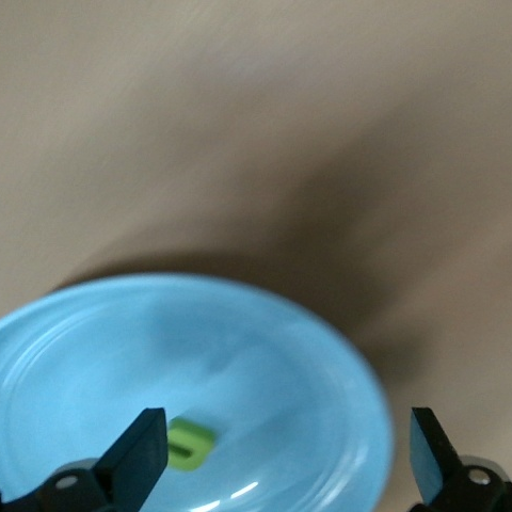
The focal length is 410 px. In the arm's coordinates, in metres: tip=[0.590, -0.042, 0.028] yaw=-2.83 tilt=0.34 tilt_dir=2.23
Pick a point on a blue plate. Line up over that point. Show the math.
Blue plate: pixel (323, 363)
Spot straight below the gripper: (285, 374)
Offset right in the picture ≈ 0.017 m
Offset up in the picture ≈ 0.007 m
Picture right, in the arm's axes = (cos(yaw), sin(yaw)) = (cos(-2.83), sin(-2.83)) = (-0.952, -0.307)
Picture up, in the arm's axes = (-sin(yaw), cos(yaw)) = (0.307, -0.952)
Move = offset right × picture right + offset up × picture up = 0.017 × (-0.952, -0.307) + 0.007 × (0.307, -0.952) = (-0.014, -0.012) m
New position = tip + move = (0.590, -0.042) + (-0.014, -0.012) = (0.576, -0.054) m
Distance to move = √((-0.014)² + (-0.012)²) = 0.018 m
Lined up before the move (within 0.02 m)? 0.018 < 0.02, so yes
